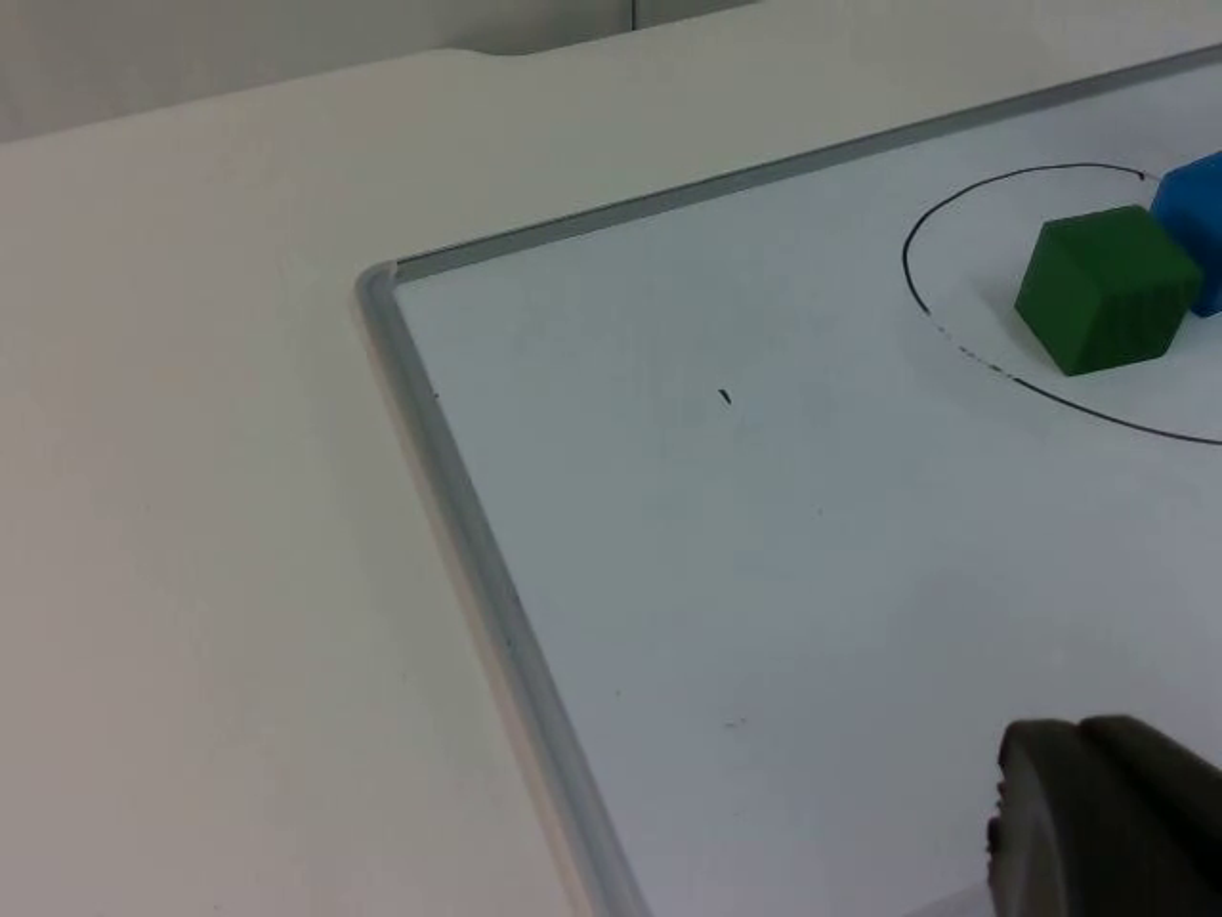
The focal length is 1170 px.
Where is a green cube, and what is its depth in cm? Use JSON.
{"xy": [1110, 285], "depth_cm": 49.2}
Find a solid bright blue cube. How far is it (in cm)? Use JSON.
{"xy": [1186, 209], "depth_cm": 53.1}
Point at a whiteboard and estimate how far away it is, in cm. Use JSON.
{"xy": [804, 530], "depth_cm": 47.5}
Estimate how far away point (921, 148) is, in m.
0.646
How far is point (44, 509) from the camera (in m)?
0.491
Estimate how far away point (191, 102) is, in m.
0.705
